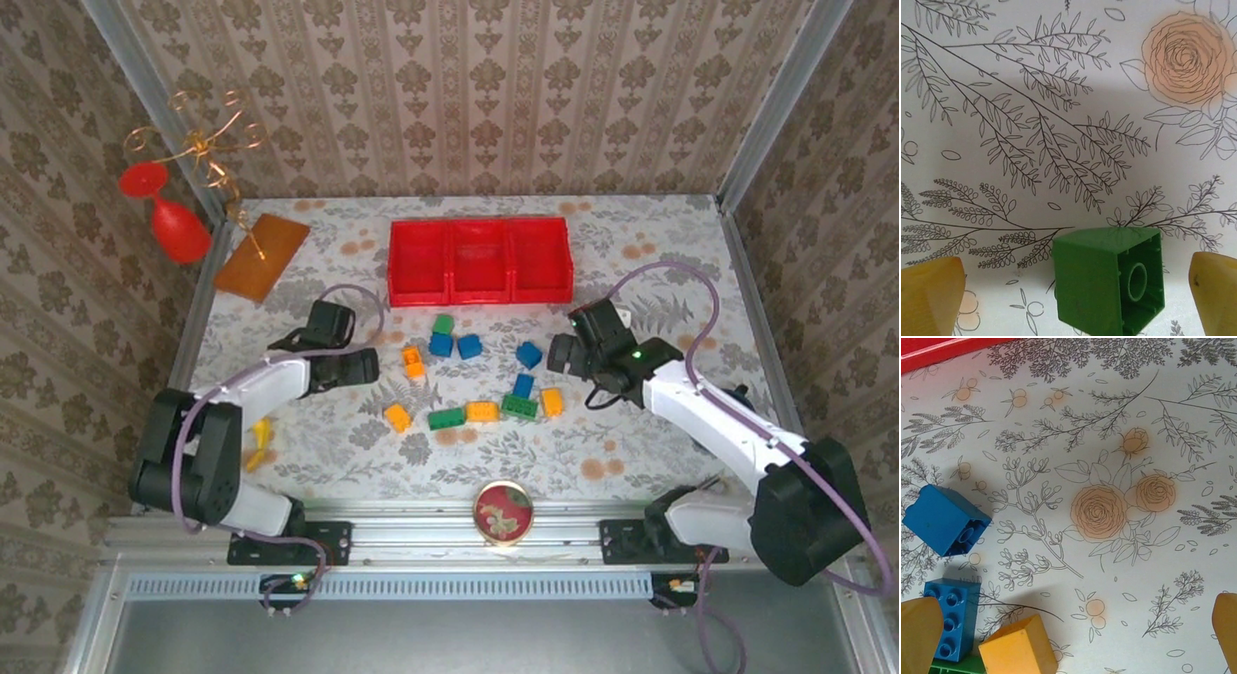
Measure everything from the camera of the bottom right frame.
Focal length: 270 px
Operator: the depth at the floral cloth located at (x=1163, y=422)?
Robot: About 19.3 cm
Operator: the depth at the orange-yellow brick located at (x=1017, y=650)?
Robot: About 16.0 cm
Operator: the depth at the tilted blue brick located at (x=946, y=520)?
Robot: About 17.3 cm
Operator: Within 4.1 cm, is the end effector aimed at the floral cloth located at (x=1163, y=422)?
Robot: No
